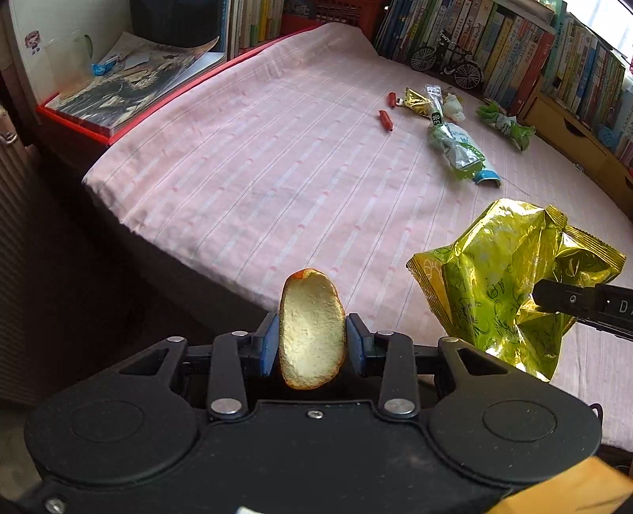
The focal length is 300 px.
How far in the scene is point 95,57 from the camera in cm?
32.2

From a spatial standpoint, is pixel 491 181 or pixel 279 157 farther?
pixel 491 181

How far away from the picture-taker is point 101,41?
1.024ft

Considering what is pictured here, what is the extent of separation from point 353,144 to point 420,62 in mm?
360

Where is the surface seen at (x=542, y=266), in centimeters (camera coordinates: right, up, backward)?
(15.5, -1.2, -15.8)

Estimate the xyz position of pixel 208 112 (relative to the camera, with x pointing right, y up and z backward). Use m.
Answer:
(-0.126, 0.163, -0.308)

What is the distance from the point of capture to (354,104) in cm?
38.3

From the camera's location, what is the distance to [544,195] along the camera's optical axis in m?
0.35

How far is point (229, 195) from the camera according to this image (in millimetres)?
270

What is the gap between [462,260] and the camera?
0.16 metres

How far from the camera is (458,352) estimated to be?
0.09 meters

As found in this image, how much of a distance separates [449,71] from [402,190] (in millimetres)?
426

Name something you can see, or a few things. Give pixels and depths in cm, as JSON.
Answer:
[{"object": "pink striped bed", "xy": [257, 166], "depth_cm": 29.3}]

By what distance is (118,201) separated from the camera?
232 millimetres

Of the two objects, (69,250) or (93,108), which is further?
(69,250)

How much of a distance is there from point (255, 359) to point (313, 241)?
0.17 metres

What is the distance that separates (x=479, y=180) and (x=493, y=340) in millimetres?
241

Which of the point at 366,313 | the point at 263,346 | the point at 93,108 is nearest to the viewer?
the point at 263,346
